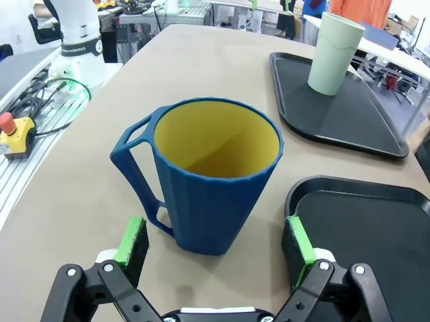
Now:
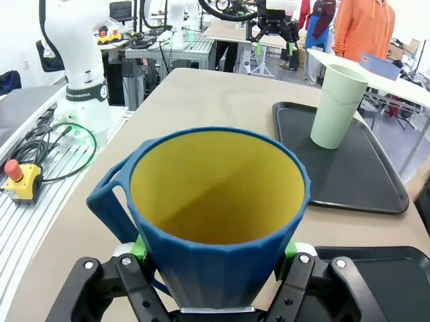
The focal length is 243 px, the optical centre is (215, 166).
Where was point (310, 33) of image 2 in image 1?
[307, 4]
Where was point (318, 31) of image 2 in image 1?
[315, 3]
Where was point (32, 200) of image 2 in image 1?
[25, 154]
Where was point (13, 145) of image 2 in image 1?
[6, 105]
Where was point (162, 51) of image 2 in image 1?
[156, 16]
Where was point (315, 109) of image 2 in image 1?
[311, 60]
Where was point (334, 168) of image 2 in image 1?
[331, 111]
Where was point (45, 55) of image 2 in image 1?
[39, 26]
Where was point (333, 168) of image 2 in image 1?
[331, 111]
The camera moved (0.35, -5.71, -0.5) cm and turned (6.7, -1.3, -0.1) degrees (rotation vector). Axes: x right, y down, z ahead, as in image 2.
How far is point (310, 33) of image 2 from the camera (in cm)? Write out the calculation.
Same point in image 1: (307, 4)
Lens distortion: too large to triangulate
Depth by eye ~ 299.9 cm
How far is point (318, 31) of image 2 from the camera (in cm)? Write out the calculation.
Same point in image 1: (315, 3)
Lens distortion: too large to triangulate
Depth by eye ~ 291.4 cm
